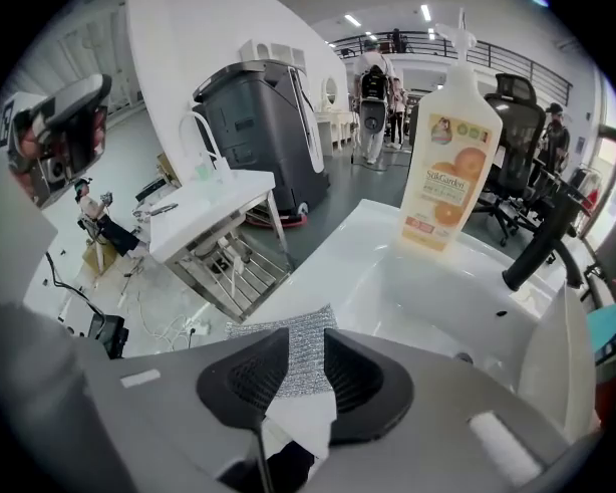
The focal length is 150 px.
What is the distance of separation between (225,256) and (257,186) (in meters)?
0.917

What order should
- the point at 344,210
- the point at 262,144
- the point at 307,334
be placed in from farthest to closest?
1. the point at 344,210
2. the point at 262,144
3. the point at 307,334

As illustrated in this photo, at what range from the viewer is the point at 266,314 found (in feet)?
0.625

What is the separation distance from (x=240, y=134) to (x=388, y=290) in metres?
1.005

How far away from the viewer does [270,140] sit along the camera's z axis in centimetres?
73.1

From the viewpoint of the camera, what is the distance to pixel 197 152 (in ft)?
2.524

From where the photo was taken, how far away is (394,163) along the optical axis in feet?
6.621

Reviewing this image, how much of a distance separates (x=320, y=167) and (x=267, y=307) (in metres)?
1.215

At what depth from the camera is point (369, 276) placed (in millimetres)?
218

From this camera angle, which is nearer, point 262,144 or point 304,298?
point 304,298

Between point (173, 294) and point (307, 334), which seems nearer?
point (307, 334)

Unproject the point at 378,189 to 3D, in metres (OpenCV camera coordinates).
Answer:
(0.722, -0.590, 1.424)

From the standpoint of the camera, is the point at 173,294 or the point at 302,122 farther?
the point at 173,294

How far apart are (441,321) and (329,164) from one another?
7.758 ft

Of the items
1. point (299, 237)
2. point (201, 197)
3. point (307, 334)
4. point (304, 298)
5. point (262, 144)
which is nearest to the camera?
point (307, 334)

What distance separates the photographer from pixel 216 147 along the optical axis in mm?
512

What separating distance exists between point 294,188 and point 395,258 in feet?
2.879

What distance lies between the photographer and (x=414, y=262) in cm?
21.7

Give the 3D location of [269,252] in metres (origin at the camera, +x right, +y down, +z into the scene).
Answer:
(-0.267, 0.041, 1.026)

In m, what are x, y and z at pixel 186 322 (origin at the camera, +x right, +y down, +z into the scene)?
(-1.062, 0.653, 1.009)

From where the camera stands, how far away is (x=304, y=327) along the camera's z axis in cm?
17.7

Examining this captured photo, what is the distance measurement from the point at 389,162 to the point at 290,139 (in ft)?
6.583

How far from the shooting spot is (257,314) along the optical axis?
0.624 ft
